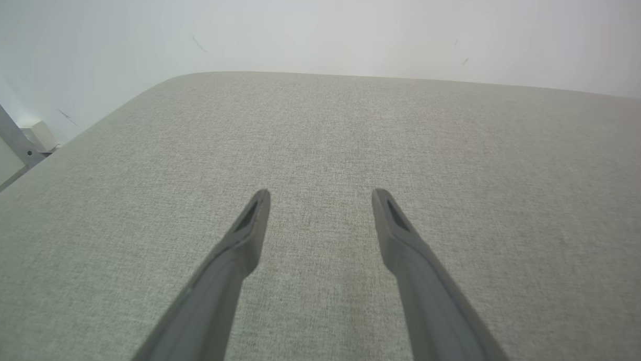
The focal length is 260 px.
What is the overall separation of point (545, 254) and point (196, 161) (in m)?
0.286

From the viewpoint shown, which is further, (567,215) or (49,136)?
(49,136)

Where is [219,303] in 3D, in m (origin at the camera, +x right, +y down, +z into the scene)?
(-0.026, 0.032, 0.064)

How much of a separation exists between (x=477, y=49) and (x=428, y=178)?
50.0 centimetres

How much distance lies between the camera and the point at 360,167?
0.223 m

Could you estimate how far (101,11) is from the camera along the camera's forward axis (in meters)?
0.541

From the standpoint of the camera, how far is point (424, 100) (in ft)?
1.076

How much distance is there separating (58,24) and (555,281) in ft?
3.179

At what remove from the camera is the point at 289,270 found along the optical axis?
0.528ft

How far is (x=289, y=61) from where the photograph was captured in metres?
0.592

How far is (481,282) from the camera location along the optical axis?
0.154m

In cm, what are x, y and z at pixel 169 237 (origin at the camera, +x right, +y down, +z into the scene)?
(-10.8, 4.1, 17.8)

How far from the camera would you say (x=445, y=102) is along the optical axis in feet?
1.067

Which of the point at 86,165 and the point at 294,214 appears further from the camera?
the point at 86,165

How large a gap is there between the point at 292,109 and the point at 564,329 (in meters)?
0.299

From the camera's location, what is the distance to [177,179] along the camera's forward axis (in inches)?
8.60

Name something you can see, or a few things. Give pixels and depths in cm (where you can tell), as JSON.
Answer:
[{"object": "wall", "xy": [297, 27], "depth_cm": 55.0}, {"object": "grey metal bar", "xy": [4, 132]}, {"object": "small pale box", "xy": [36, 135]}]

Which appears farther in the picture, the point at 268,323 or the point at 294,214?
the point at 294,214
